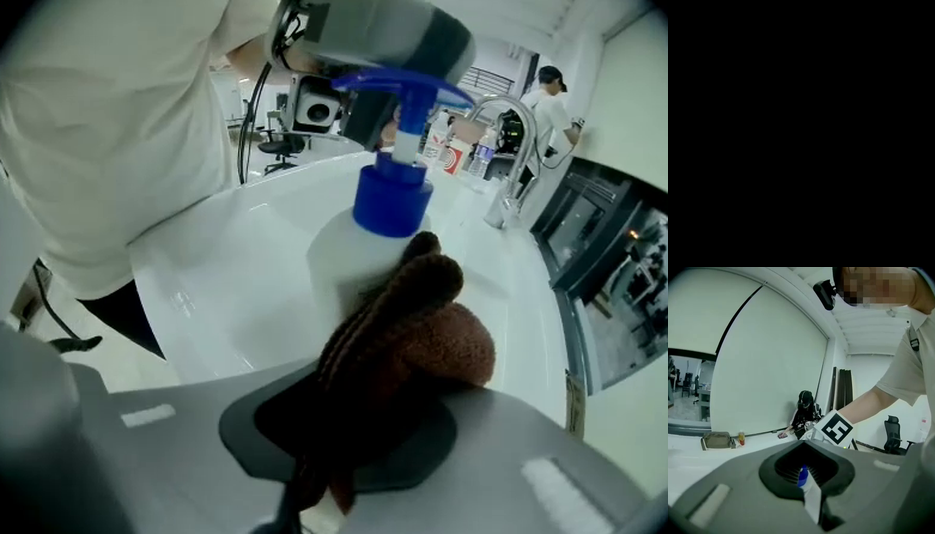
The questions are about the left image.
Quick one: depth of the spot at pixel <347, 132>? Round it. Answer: 5 in from the camera.
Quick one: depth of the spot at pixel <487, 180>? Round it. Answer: 22 in from the camera.
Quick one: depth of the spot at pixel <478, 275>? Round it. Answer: 8 in from the camera.
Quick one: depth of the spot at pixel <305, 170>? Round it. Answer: 16 in from the camera.
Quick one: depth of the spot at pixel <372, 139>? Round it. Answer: 4 in from the camera.
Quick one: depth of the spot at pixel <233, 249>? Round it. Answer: 8 in from the camera.
